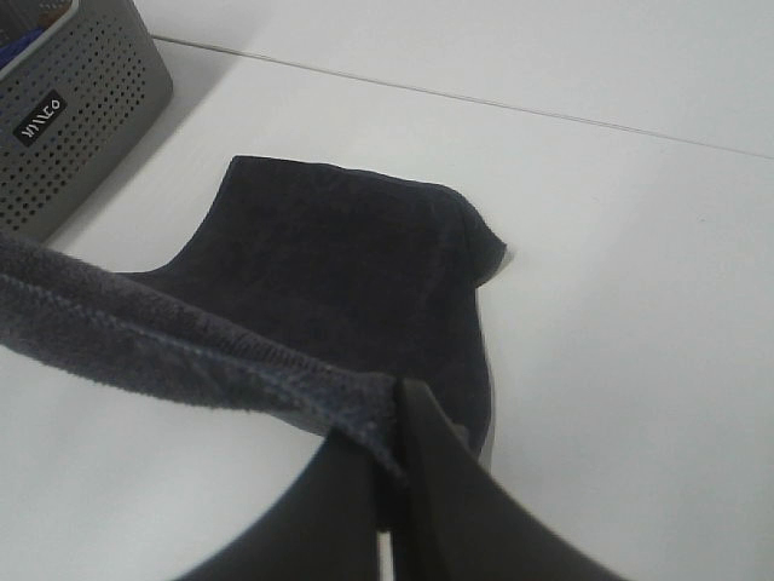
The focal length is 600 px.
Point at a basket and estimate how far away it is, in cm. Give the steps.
Location: (52, 124)
Edges: (11, 64), (116, 163)
Size in pixels = sqrt((116 - 11)**2 + (163 - 64)**2) = 144 px
True size ~ 14.1 cm
Distance = focal length * true size / size in pixels = 600 * 14.1 / 144 = 58.8 cm
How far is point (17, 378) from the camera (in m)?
0.518
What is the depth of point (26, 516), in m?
0.452
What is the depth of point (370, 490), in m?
0.081
